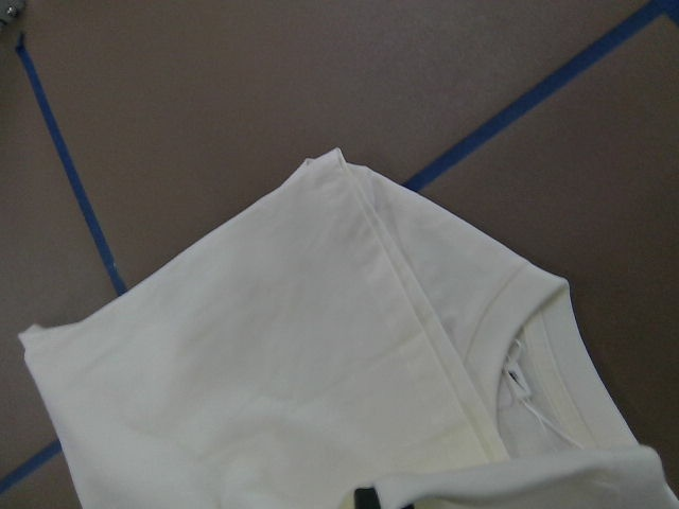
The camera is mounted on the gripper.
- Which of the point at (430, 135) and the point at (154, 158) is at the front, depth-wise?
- the point at (430, 135)
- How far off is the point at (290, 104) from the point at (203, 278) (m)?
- around 0.138 m
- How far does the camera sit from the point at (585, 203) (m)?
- around 0.267 m
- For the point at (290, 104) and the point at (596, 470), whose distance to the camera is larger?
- the point at (290, 104)
